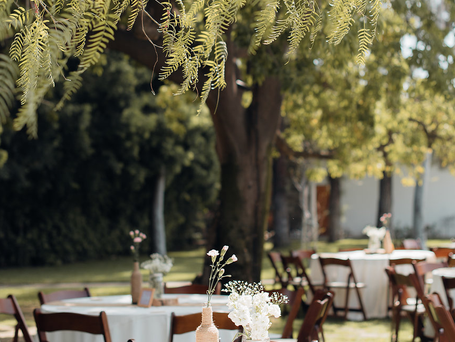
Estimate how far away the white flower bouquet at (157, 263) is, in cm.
658.2
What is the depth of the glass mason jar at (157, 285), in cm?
653.1
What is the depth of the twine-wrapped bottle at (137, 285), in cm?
620.3
